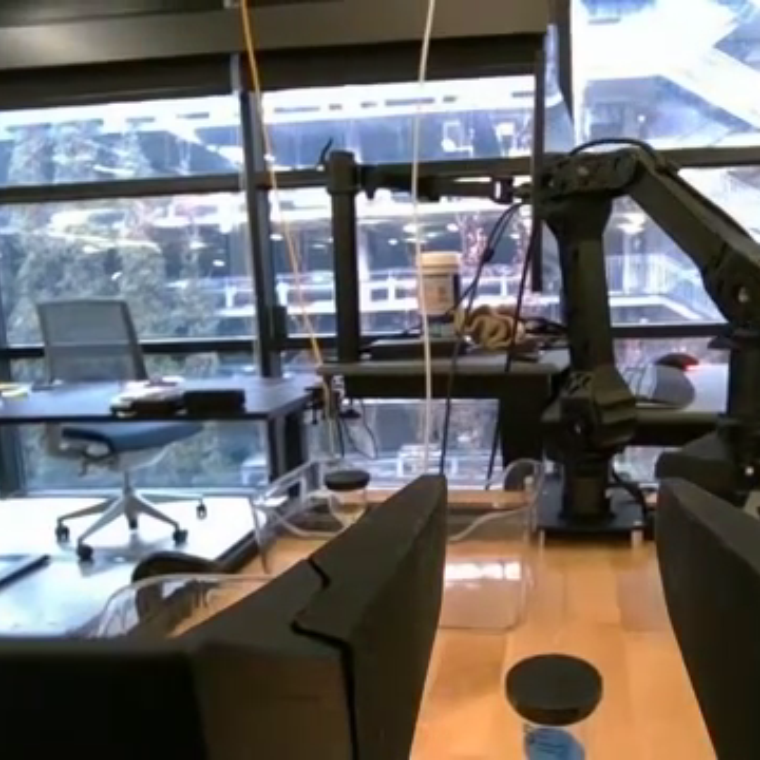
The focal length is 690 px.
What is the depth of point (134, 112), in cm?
360.1
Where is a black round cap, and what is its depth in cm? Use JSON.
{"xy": [552, 678], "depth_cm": 33.1}
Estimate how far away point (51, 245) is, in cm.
377.0
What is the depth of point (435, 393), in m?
1.24
